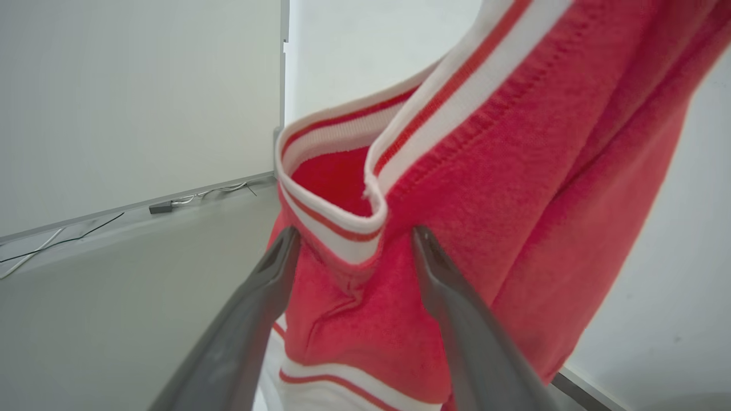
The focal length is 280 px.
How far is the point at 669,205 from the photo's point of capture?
1.265ft

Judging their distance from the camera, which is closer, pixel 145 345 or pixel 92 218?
pixel 145 345

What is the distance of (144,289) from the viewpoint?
0.640 meters

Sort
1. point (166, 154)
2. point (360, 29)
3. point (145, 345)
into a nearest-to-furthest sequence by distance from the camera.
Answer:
1. point (145, 345)
2. point (360, 29)
3. point (166, 154)

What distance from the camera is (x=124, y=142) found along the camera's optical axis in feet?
2.212

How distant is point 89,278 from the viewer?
0.623 meters

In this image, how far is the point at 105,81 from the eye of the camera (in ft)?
1.927

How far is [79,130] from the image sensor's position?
0.597 meters

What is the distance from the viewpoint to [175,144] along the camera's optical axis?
75.8cm

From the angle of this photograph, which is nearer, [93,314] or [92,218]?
[93,314]

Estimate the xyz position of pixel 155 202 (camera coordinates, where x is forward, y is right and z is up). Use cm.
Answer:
(81.0, -63.5, 7.7)

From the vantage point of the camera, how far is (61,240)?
67.2 centimetres

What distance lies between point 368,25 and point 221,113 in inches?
18.66

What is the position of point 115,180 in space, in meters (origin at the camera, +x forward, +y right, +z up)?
(0.704, -0.668, 0.128)

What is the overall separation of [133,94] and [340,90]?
20.11 inches

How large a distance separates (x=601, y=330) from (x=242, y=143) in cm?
103.0

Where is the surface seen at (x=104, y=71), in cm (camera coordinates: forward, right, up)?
(57.7, -58.5, 35.2)

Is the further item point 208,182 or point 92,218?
point 208,182

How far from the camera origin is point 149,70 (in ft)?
2.070

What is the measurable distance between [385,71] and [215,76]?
464mm

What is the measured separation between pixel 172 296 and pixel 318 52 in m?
0.756

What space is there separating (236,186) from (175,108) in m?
0.344

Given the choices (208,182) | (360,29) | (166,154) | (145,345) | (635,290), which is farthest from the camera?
(208,182)
